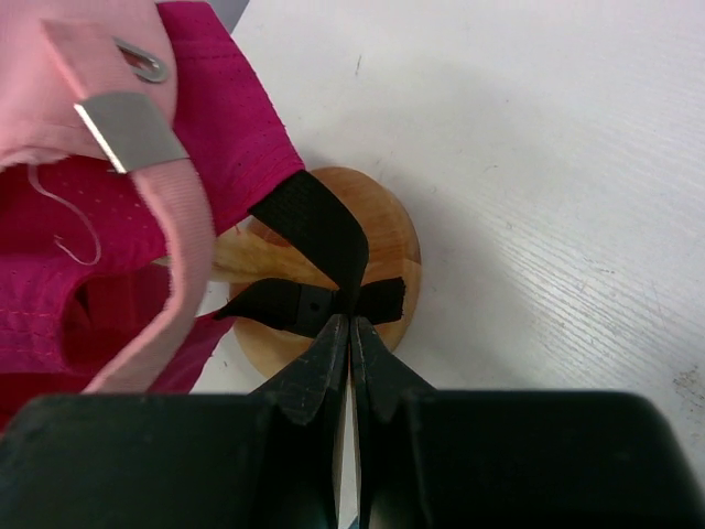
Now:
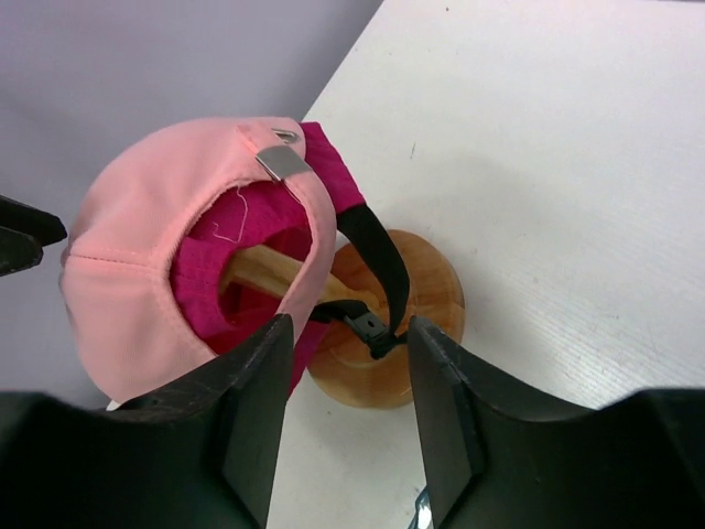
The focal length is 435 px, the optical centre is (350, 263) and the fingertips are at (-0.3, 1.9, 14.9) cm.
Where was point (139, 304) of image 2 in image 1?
out of view
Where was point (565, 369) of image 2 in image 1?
[545, 340]
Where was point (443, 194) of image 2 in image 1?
[395, 118]
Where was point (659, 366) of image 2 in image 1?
[665, 335]
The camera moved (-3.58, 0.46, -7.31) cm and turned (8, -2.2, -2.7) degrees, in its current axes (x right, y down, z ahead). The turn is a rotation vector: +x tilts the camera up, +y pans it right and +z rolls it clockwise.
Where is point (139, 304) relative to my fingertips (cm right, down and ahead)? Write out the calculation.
Same point in image 1: out of view, so can't triangulate
Estimated depth ≈ 18.6 cm
Right of the camera = (x - centre x) × depth / focal length = (139 - 350) × 18.6 / 435 = -9.0 cm
Down from the camera = (y - centre y) × depth / focal length = (304 - 263) × 18.6 / 435 = 1.8 cm
Offset = (right, down, depth) - fingertips = (-9.0, 1.8, 18.6) - (-0.3, 1.9, 14.9) = (-8.7, -0.1, 3.7) cm
Would the fingertips close on that exact spot? no
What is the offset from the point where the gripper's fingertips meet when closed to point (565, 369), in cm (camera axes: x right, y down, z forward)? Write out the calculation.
Same point in image 1: (545, 340)
Lens distortion: small
Corrected for the turn = (545, 340) rotated by (-8, 2.2, 2.7) degrees = (568, 417)
Disparity in y = 417 - 369 = 48 px
Pixels from centre = 417 - 263 = 154 px
Depth = (focal length × move down - pixels from centre × move ahead) / disparity = (435 × 0.46 - 154 × (-7.31)) / 48 = (200.1 - (-1125.74)) / 48 = 1325.84 / 48 = 27.6 cm
Right of the camera ≈ 13.8 cm
Down from the camera ≈ 6.9 cm
Offset = (right, down, depth) - fingertips = (13.8, 6.9, 27.6) - (-0.3, 1.9, 14.9) = (14.1, 5.0, 12.7) cm
Would the fingertips close on that exact spot? no
